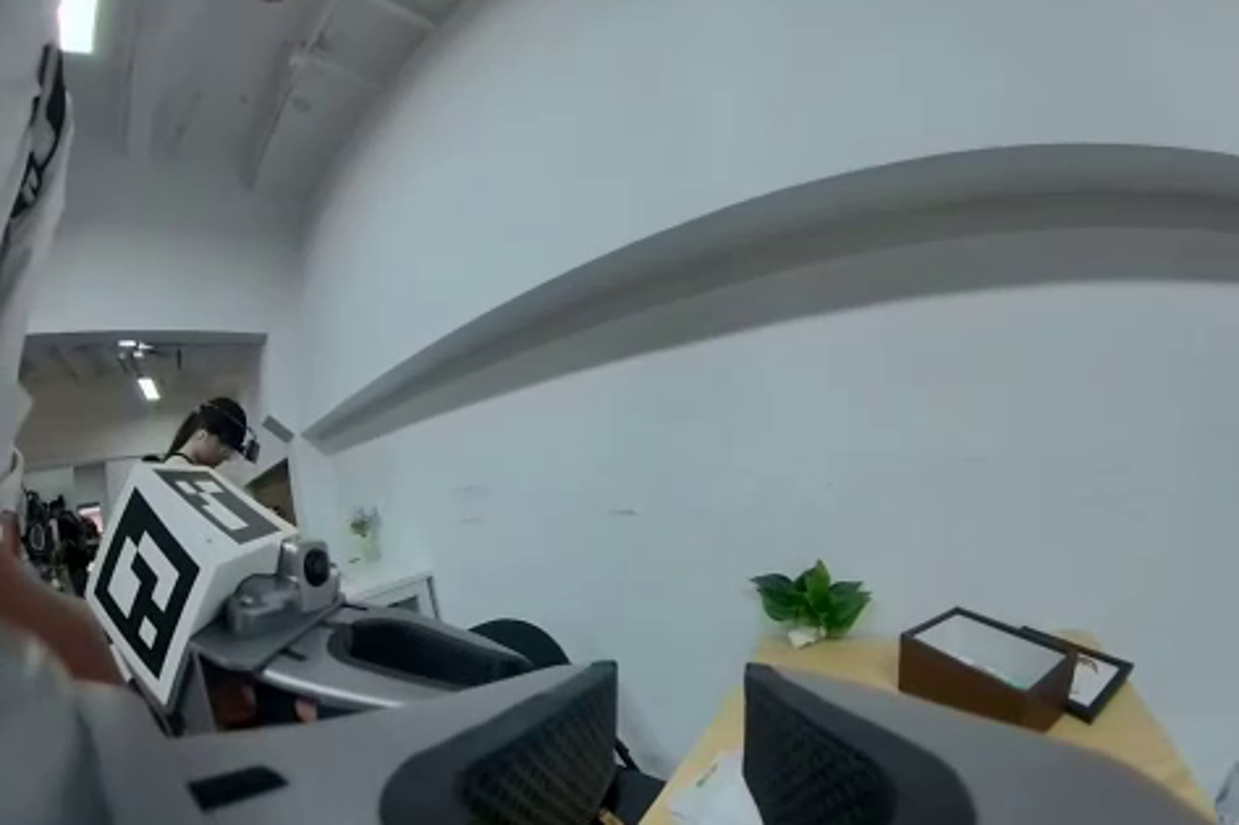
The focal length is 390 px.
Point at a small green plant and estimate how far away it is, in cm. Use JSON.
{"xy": [813, 601], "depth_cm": 66.3}
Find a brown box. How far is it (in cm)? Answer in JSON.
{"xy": [999, 677], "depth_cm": 34.9}
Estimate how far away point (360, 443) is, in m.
1.667
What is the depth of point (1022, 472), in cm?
52.9
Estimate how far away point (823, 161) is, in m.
0.477
